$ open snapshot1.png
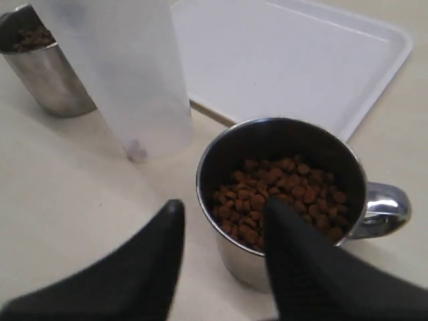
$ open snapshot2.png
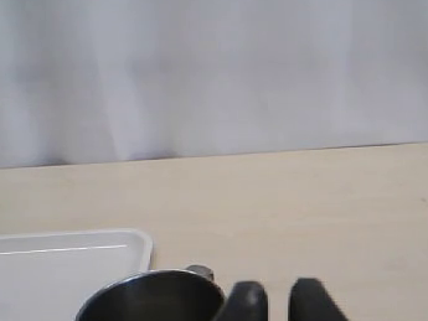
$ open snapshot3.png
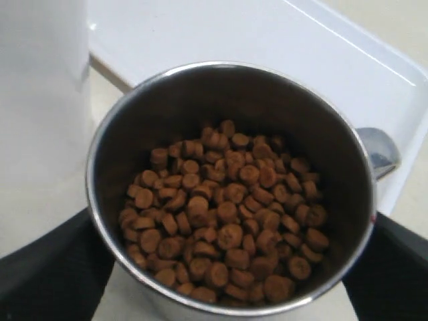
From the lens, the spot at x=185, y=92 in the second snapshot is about 711 mm away.
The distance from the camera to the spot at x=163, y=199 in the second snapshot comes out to 653 mm.
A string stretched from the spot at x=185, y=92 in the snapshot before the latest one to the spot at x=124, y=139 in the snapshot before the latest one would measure 96 mm.
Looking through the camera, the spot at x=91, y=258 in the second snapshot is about 554 mm away.
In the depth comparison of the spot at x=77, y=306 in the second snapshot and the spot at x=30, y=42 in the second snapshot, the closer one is the spot at x=77, y=306 in the second snapshot.
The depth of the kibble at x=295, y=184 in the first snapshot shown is 210 mm.
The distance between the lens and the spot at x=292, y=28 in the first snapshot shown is 399 mm.
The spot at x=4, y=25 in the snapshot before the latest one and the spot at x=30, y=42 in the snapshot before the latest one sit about 30 mm from each other.
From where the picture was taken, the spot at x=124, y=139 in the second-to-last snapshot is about 741 mm away.
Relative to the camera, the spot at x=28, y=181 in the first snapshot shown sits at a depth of 286 mm.
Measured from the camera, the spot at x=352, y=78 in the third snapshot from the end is 334 mm away.
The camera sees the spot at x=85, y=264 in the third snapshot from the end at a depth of 236 mm.
